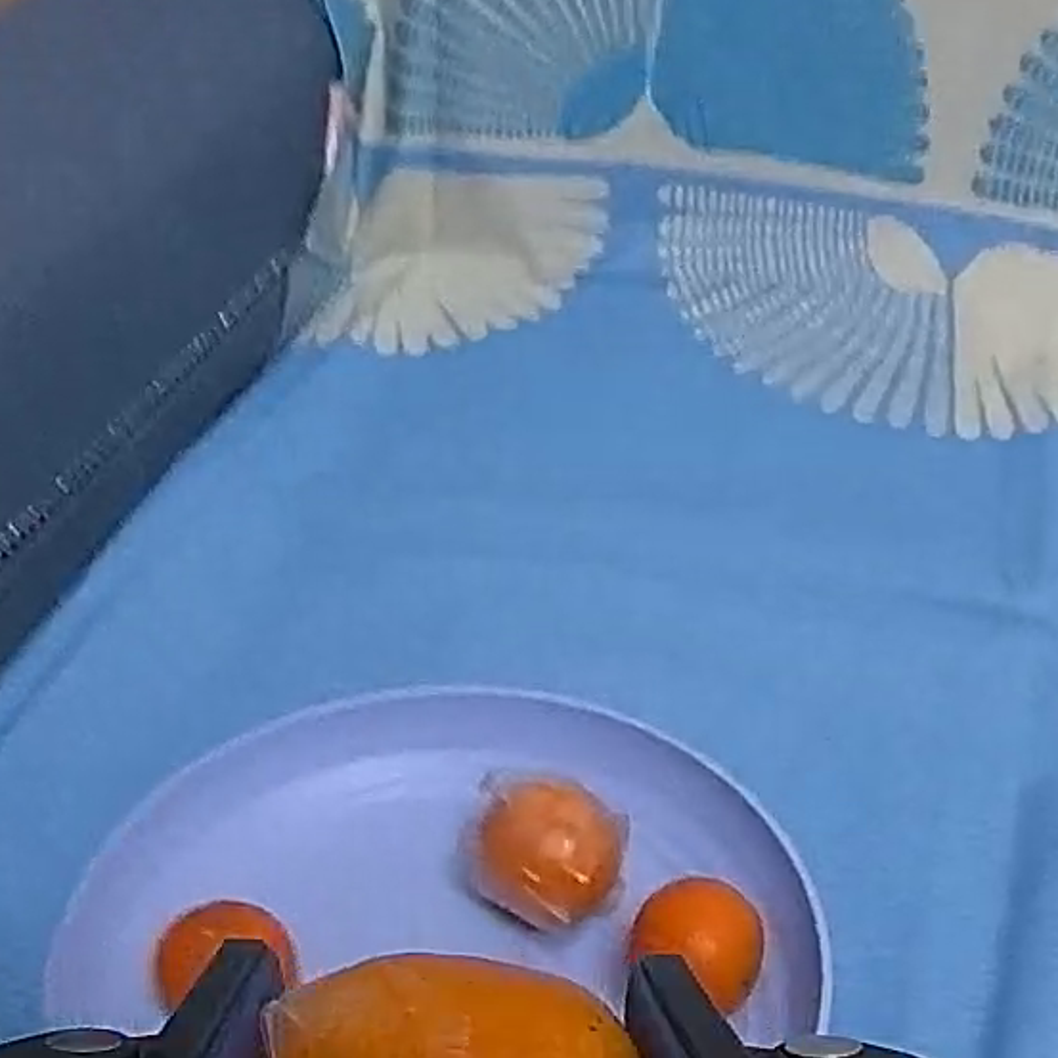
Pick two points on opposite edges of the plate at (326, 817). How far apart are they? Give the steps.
True span ≈ 19.1 cm
Opposite edges: (99, 853), (803, 870)
Apparent span = √((803 - 99)² + (870 - 853)²) = 704 px
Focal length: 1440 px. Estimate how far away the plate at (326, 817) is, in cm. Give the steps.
Depth = focal length × true span / apparent span = 1440 × 19.1 / 704 = 39.1 cm
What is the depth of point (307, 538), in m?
0.53
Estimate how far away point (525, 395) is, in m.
0.60
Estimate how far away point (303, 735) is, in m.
0.42
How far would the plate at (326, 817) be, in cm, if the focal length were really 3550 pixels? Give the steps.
Depth = focal length × true span / apparent span = 3550 × 19.1 / 704 = 96.3 cm
